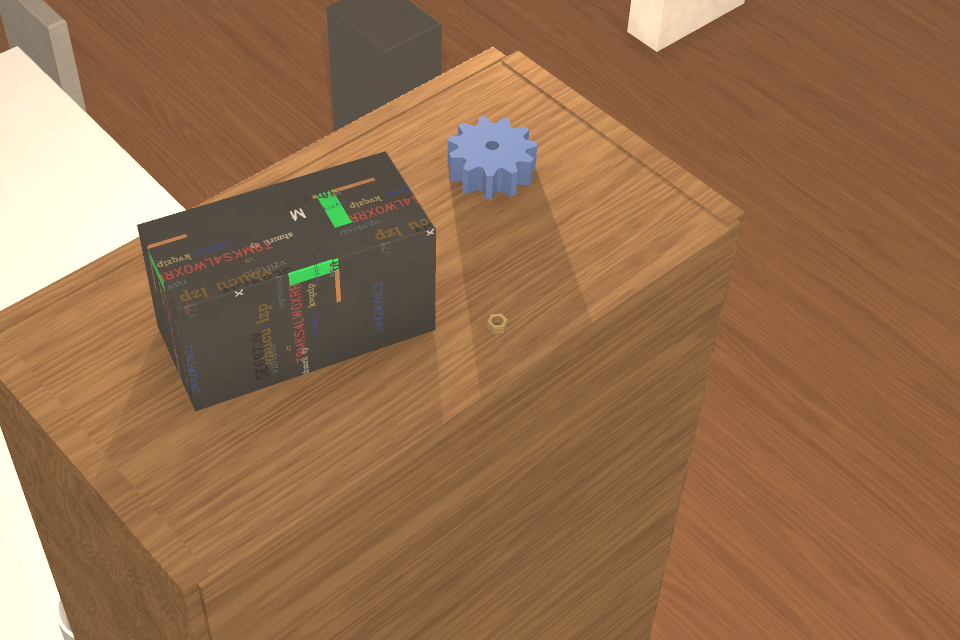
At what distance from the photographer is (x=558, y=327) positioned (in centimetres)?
79.8

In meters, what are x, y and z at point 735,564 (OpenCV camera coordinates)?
(0.423, 0.405, 2.459)

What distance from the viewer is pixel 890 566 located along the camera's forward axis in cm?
246.5

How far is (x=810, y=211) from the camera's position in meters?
3.026

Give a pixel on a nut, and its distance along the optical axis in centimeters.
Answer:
[497, 319], 79.7 centimeters

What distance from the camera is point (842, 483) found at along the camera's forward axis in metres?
2.575

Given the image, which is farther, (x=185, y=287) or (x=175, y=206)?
(x=175, y=206)

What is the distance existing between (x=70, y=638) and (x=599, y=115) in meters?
0.637

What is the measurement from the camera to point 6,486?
4.684ft

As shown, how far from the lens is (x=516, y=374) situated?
2.544ft

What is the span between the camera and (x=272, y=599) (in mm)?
738

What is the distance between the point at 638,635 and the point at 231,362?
1.853 ft

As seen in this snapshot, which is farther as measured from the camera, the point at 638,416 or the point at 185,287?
the point at 638,416

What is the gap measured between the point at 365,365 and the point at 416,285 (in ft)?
0.172

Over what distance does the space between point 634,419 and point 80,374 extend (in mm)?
341

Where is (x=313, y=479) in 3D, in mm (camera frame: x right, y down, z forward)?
(-82, 78, 727)

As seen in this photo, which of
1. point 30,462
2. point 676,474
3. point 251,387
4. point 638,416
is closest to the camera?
point 251,387

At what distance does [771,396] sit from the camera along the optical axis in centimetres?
270.0
